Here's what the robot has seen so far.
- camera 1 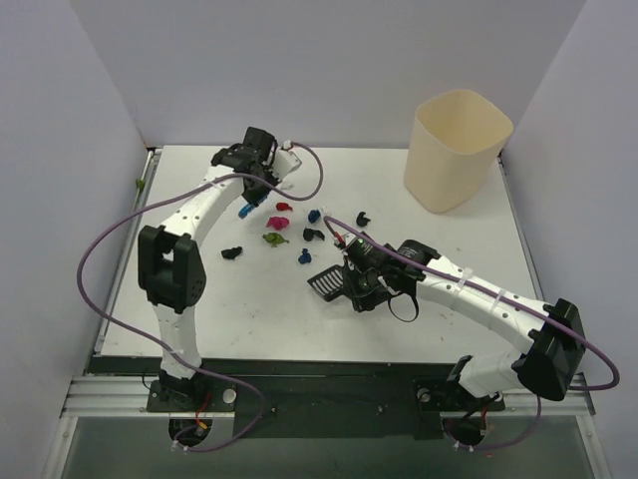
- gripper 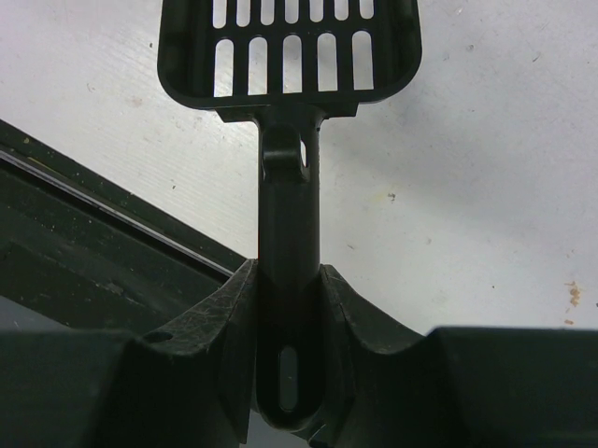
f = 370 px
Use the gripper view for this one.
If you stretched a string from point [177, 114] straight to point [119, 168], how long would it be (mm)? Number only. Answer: 65
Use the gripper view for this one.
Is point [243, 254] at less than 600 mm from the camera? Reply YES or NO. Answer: YES
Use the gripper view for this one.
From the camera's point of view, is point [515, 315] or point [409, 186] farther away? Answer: point [515, 315]
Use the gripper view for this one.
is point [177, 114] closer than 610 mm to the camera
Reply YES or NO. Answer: YES
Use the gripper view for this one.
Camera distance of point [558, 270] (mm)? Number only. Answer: 271
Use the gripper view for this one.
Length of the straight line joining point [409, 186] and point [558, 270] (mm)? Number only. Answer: 133
